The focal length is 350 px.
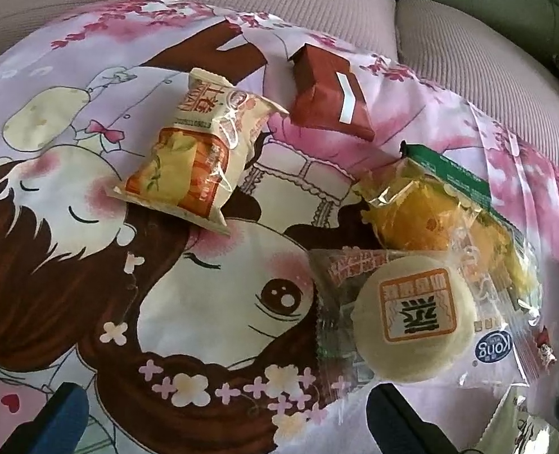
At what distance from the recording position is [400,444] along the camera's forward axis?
3.25 inches

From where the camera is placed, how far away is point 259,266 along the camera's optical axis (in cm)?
17.3

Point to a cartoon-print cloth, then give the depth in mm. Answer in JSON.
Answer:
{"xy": [13, 263], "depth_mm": 139}

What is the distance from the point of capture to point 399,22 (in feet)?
1.847

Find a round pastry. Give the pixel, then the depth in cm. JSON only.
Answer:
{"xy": [415, 327], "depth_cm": 12.0}

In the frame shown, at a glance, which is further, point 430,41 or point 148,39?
point 430,41

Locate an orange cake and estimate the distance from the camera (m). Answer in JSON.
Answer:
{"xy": [418, 213], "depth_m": 0.157}

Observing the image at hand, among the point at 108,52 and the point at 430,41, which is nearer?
the point at 108,52

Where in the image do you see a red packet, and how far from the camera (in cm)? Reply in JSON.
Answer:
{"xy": [331, 94], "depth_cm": 22.5}

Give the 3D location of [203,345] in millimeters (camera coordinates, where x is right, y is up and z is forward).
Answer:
(-34, -53, 146)

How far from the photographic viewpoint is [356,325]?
0.134 meters

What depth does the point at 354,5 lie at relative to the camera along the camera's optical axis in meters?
0.459

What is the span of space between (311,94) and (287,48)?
9.4cm

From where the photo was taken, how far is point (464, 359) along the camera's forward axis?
0.112 metres

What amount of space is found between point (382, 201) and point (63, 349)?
0.163 m

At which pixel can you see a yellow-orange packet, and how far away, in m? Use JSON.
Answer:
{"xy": [199, 156], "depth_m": 0.164}

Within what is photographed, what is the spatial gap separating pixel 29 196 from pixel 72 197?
29mm

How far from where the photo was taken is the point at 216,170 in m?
0.165

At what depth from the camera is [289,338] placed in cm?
15.6

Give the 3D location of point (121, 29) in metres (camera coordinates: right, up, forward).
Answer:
(-0.140, 0.201, 0.272)

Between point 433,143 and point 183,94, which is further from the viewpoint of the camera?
point 433,143

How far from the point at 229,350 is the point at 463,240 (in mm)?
124
